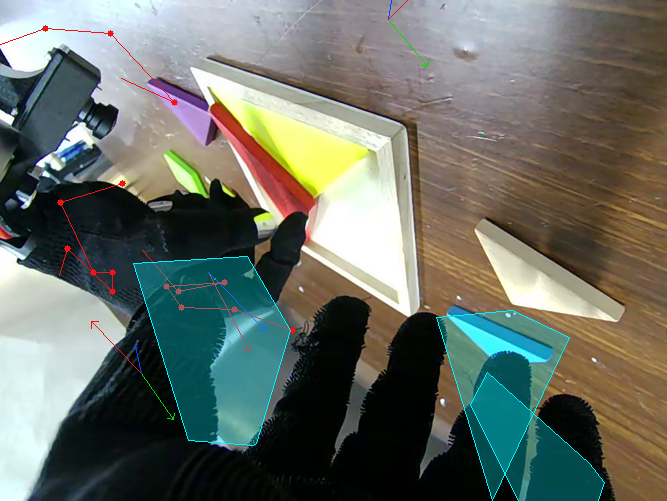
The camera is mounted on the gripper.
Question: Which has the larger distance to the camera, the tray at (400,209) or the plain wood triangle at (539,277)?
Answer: The tray

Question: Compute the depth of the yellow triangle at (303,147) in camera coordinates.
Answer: 231 mm

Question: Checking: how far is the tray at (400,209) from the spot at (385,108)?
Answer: 54 mm

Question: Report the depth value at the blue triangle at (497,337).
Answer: 228 mm

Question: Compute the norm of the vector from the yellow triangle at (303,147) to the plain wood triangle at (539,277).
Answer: 148 mm

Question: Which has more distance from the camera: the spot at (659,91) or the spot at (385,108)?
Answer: The spot at (385,108)

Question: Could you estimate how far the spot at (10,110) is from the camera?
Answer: 166 mm

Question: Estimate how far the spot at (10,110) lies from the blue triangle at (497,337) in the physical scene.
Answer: 268 mm

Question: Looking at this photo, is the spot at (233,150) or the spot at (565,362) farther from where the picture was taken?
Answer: The spot at (233,150)

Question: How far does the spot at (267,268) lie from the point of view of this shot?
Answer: 244 mm

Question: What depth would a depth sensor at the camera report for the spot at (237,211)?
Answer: 201 mm

